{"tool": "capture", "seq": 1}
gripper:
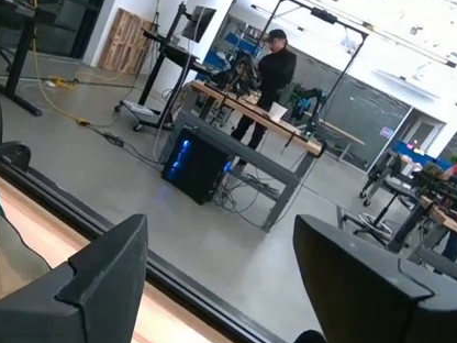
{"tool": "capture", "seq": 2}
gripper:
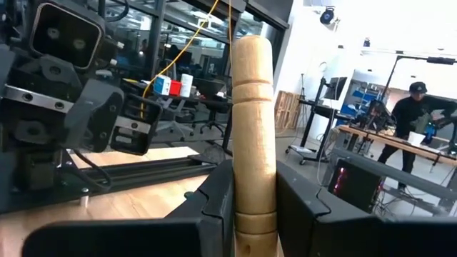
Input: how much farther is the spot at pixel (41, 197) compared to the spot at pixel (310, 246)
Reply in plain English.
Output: Roughly 0.27m farther from the camera.
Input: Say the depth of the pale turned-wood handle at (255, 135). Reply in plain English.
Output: The camera is 0.09m from the pale turned-wood handle at (255, 135).
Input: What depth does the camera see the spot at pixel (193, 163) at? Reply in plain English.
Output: Roughly 0.61m.
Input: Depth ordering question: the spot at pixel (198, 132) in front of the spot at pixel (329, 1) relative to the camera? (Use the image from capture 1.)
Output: yes
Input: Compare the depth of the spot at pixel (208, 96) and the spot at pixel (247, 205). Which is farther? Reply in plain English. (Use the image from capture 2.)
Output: The spot at pixel (208, 96), by depth.
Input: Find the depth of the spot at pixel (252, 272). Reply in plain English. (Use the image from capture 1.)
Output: Around 2.48m.
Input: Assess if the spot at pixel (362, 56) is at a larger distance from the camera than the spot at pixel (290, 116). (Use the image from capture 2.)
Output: no
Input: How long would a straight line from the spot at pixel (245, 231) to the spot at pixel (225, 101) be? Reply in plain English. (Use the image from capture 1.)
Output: Best guess: 1.11m.
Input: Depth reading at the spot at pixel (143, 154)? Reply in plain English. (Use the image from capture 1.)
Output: Somewhere near 3.31m.
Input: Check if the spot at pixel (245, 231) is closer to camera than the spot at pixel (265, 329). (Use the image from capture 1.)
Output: no
